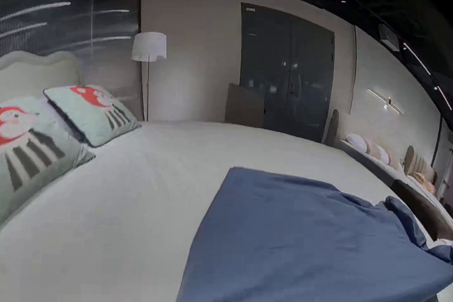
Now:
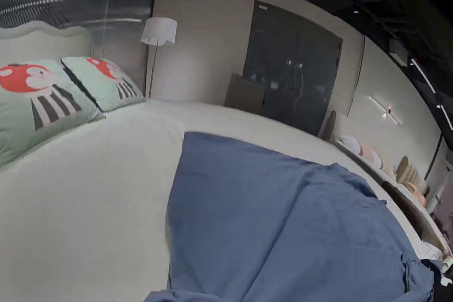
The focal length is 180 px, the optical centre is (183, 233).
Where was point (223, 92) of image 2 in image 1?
[222, 105]
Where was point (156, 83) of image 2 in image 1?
[152, 101]
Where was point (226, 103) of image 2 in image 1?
[226, 118]
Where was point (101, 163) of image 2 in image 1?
[82, 245]
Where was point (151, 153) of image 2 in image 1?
[140, 225]
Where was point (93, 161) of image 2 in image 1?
[74, 242]
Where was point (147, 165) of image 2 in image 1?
[134, 250]
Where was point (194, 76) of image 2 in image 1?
[190, 90]
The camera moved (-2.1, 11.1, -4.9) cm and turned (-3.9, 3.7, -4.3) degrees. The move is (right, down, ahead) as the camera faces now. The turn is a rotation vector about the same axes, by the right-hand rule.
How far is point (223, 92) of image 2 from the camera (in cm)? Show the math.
Match in image 1: (222, 105)
Lens distortion: too large to triangulate
Depth by eye ≈ 201.0 cm
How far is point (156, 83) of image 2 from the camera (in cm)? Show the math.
Match in image 1: (152, 101)
Lens distortion: too large to triangulate
Depth by eye ≈ 197.7 cm
